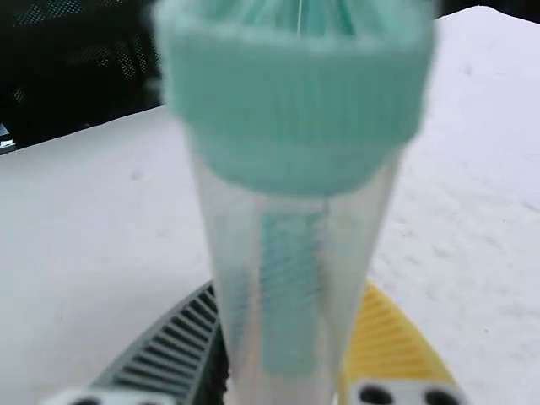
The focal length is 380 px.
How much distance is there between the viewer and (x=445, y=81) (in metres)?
0.484

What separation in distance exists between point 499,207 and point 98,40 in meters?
0.545

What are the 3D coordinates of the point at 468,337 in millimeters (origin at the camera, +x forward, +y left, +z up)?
(243, -125, -85)

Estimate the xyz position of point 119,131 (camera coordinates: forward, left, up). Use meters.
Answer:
(0.459, 0.182, 0.087)

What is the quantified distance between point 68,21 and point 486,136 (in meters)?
0.534

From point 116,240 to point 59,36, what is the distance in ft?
1.172

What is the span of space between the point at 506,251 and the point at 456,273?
0.048 meters

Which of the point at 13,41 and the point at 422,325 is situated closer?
the point at 422,325

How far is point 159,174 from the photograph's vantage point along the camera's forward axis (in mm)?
393

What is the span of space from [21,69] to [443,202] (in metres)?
0.571

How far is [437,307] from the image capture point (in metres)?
0.259

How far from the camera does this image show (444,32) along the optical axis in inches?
23.23

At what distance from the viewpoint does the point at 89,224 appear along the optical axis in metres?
0.348

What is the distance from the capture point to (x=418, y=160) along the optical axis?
37.3cm

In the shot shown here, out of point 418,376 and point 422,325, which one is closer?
point 418,376

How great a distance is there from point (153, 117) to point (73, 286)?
24.7 centimetres

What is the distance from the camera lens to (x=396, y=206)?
32.5 cm

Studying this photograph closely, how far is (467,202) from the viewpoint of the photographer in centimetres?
33.0

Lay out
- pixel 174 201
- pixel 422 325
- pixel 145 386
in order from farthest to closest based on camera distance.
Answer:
pixel 174 201
pixel 422 325
pixel 145 386

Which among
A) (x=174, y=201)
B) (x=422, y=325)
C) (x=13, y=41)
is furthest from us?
(x=13, y=41)

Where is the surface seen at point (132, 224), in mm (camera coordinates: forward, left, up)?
(343, 125, -19)

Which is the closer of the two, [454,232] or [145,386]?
[145,386]

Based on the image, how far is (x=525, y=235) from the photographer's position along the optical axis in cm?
30.0
